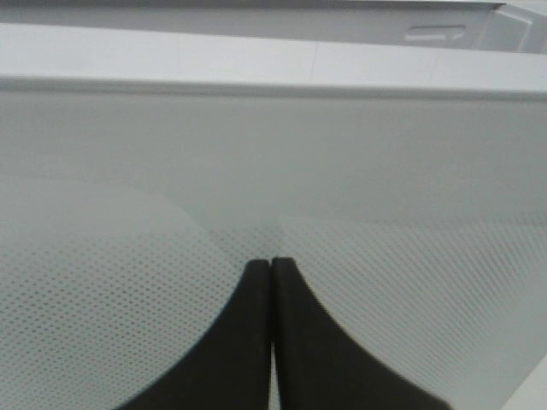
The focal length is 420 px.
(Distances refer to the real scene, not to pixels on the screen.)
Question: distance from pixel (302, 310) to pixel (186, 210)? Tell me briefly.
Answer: The distance separating pixel (302, 310) and pixel (186, 210) is roughly 5.0 centimeters.

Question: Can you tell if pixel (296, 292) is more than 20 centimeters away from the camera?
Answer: No.

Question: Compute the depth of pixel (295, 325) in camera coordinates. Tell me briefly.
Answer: The picture puts pixel (295, 325) at a depth of 8.3 centimeters.

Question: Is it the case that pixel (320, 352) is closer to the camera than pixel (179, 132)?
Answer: Yes.

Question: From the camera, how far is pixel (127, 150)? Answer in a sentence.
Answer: From where the picture was taken, pixel (127, 150) is about 11.0 centimeters away.

